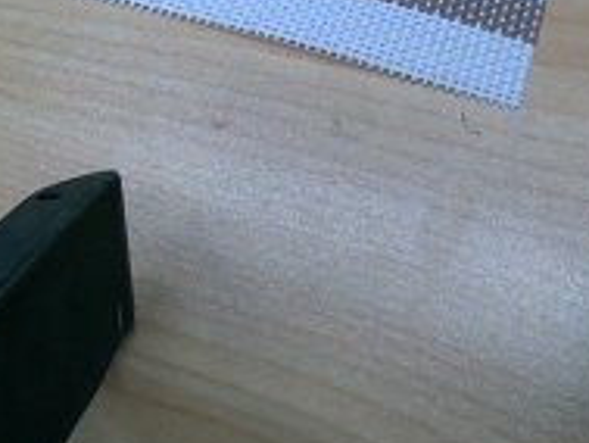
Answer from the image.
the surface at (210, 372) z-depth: 4.0 in.
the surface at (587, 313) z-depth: 4.0 in.
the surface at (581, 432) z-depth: 3.7 in.
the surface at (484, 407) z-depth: 3.8 in.
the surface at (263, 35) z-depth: 4.9 in.
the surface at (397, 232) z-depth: 4.3 in.
